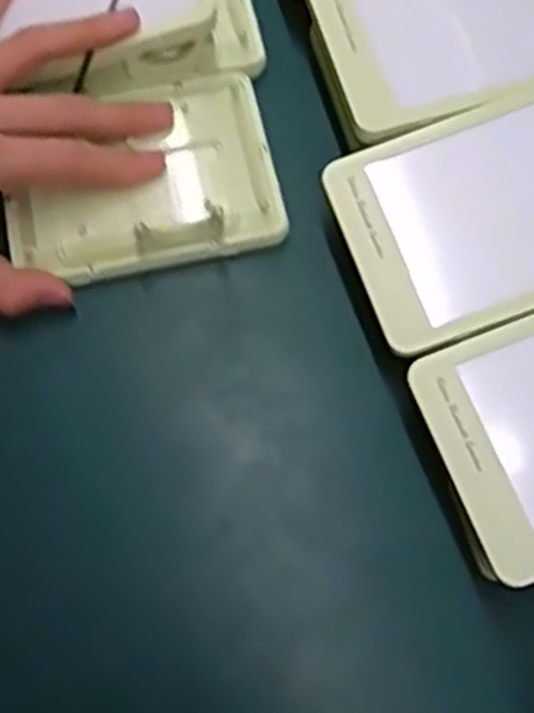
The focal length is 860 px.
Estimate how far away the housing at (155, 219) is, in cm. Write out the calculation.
Opposite edges: (4, 210), (272, 156)
Actual size: about 13.5 cm
Size in pixels = sqrt((272 - 4)^2 + (210 - 156)^2) = 273 px
Distance = focal length * actual size / size in pixels = 860 * 13.5 / 273 = 42.5 cm
